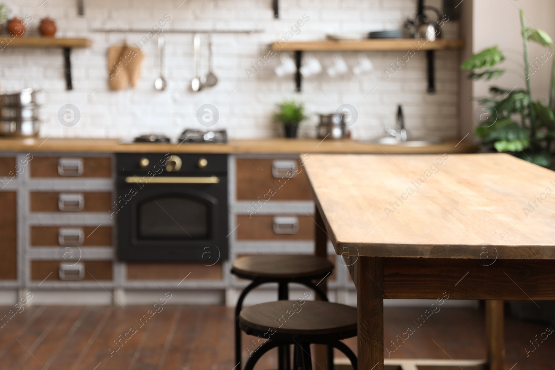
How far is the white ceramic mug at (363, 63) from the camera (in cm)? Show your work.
Edges: (352, 68), (373, 68)
Real span ~ 15.0 cm
Span in pixels = 373 - 352 = 21 px
Focal length ~ 580 px
Depth = focal length * real span / span in pixels = 580 * 15.0 / 21 = 414.3 cm
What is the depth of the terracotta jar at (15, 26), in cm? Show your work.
Edges: (16, 17), (16, 36)
Real span ~ 13.2 cm
Span in pixels = 36 - 17 = 19 px
Depth = focal length * real span / span in pixels = 580 * 13.2 / 19 = 402.9 cm
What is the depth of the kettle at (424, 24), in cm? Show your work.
Edges: (403, 23), (443, 23)
Real span ~ 28.0 cm
Span in pixels = 443 - 403 = 40 px
Depth = focal length * real span / span in pixels = 580 * 28.0 / 40 = 406.0 cm
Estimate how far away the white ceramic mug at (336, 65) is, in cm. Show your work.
Edges: (336, 54), (336, 76)
Real span ~ 15.4 cm
Span in pixels = 76 - 54 = 22 px
Depth = focal length * real span / span in pixels = 580 * 15.4 / 22 = 406.0 cm
